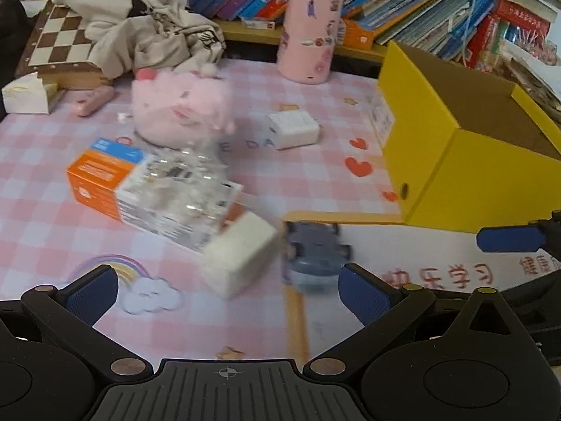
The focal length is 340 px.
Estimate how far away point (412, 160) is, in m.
0.30
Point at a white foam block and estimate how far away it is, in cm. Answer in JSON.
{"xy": [239, 253], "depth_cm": 22.5}
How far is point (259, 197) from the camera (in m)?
0.32
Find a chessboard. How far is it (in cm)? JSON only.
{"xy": [57, 51], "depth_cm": 41.6}
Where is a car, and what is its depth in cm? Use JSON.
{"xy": [315, 255], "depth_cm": 21.9}
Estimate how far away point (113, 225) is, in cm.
28.2
